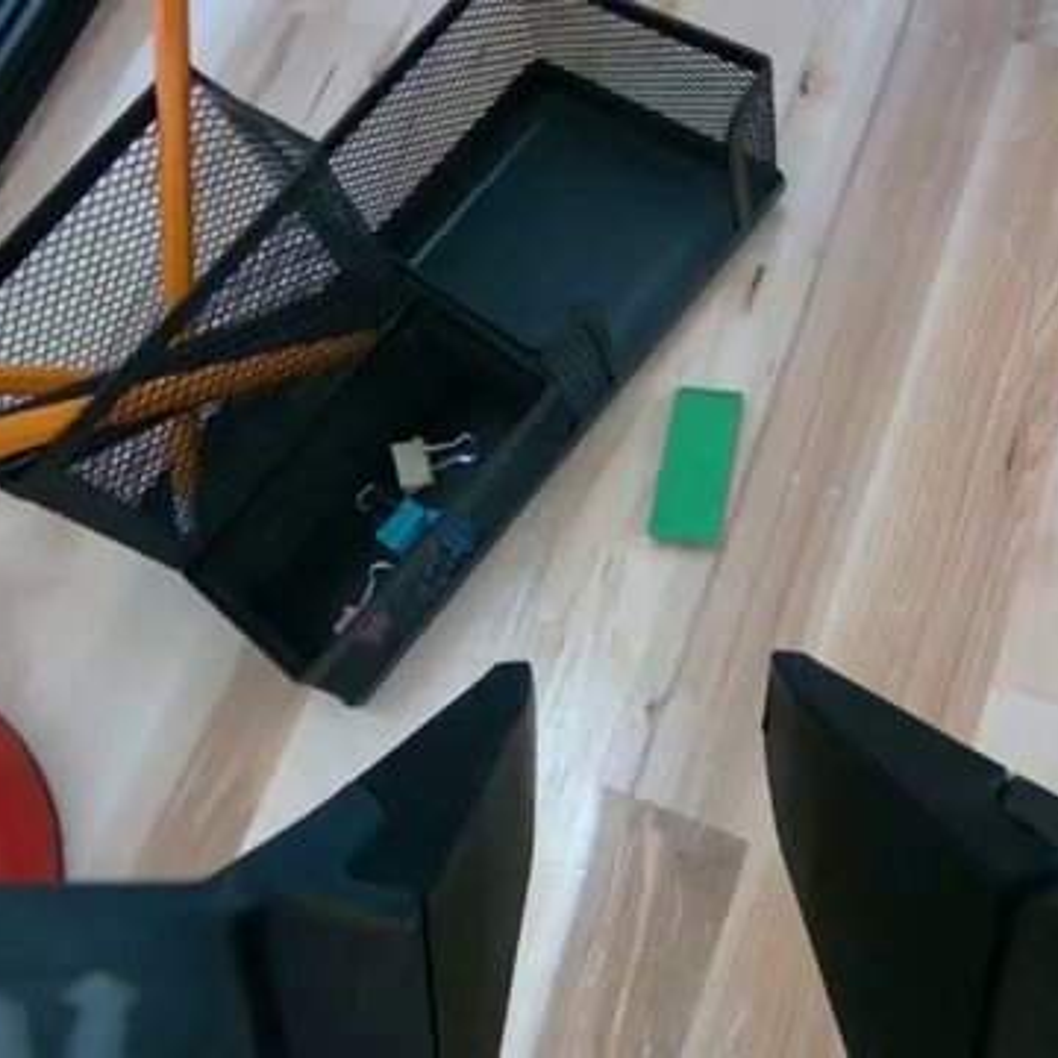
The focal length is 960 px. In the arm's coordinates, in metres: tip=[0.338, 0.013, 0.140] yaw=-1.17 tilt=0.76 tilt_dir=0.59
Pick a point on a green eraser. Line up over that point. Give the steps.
Green eraser: at (703, 412)
Going straight down, the gripper lands at: (711, 831)
Offset right in the picture ≈ 0.004 m
Offset up in the picture ≈ 0.115 m
Picture right, in the arm's axes = (cos(yaw), sin(yaw)) = (cos(-1.17), sin(-1.17)) = (0.390, -0.921)
Picture up, in the arm's axes = (-sin(yaw), cos(yaw)) = (0.921, 0.390)
Move = offset right * picture right + offset up * picture up = 0.004 * (0.390, -0.921) + 0.115 * (0.921, 0.390) = (0.107, 0.041) m
Goal = tip + move = (0.338, 0.013) + (0.107, 0.041) = (0.445, 0.054) m
Distance to move = sqrt(0.107^2 + 0.041^2) = 0.115 m
Already lined up (within 0.02 m)? 0.115 >= 0.02, so no
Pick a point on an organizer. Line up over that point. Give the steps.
Organizer: at (456, 260)
Going straight down, the gripper lands at: (711, 831)
Offset right in the picture ≈ -0.073 m
Offset up in the picture ≈ 0.183 m
Picture right, in the arm's axes = (cos(yaw), sin(yaw)) = (cos(-1.17), sin(-1.17)) = (0.390, -0.921)
Picture up, in the arm's axes = (-sin(yaw), cos(yaw)) = (0.921, 0.390)
Move = offset right * picture right + offset up * picture up = -0.073 * (0.390, -0.921) + 0.183 * (0.921, 0.390) = (0.140, 0.139) m
Goal = tip + move = (0.338, 0.013) + (0.140, 0.139) = (0.478, 0.152) m
Distance to move = sqrt(0.140^2 + 0.139^2) = 0.197 m
Already lined up (within 0.02 m)? 0.197 >= 0.02, so no
